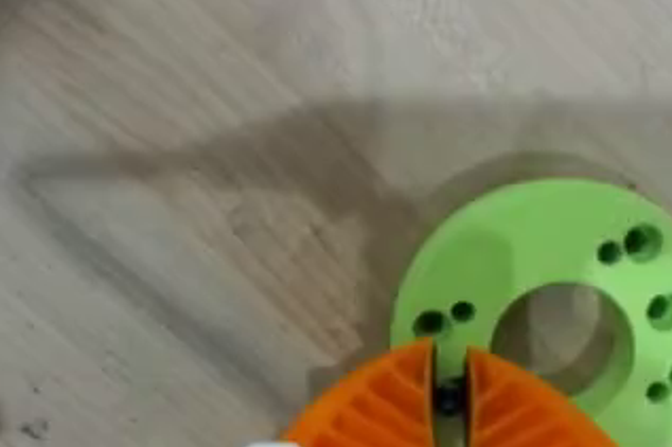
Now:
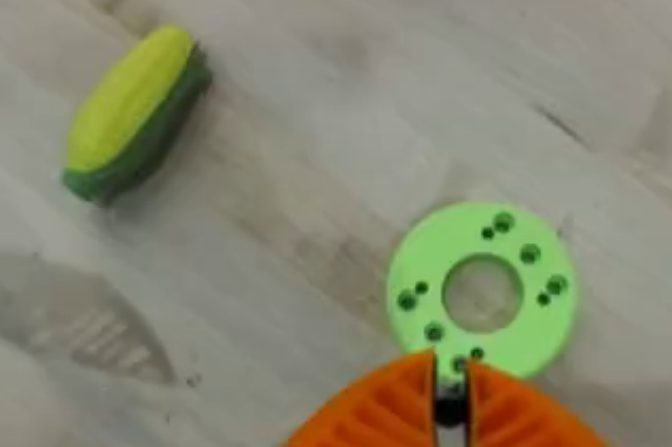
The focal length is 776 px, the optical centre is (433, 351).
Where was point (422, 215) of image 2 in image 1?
[467, 189]
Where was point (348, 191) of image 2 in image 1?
[338, 126]
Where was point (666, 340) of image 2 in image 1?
out of view
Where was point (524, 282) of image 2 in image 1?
[629, 348]
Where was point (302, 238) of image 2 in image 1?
[243, 202]
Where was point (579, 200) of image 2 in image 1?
out of view
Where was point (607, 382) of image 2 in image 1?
out of view
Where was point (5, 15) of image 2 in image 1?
out of view
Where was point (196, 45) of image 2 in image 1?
out of view
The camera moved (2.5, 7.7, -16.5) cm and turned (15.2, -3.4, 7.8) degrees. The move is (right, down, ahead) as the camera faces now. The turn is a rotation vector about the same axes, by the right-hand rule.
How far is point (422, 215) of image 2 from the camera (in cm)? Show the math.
Match in image 1: (467, 189)
Lens distortion: small
With the camera's turn undone = (467, 189) rotated by (-15.2, 3.4, -7.8) degrees = (504, 390)
Parallax in y = 390 - 215 = 175 px
Pixels from centre = 390 - 351 = 39 px
Depth = (focal length * move down - pixels from centre * move ahead) / parallax = (776 * 7.7 - 39 * (-16.5)) / 175 = (5975.2 - (-643.5)) / 175 = 6618.7 / 175 = 37.8 cm
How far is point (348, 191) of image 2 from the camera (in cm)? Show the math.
Match in image 1: (338, 126)
Lens distortion: small
With the camera's turn undone = (338, 126) rotated by (-15.2, 3.4, -7.8) degrees = (373, 349)
Parallax in y = 349 - 191 = 158 px
Pixels from centre = 349 - 351 = -2 px
Depth = (focal length * move down - pixels from centre * move ahead) / parallax = (776 * 7.7 - (-2) * (-16.5)) / 158 = (5975.2 - 33) / 158 = 5942.2 / 158 = 37.6 cm
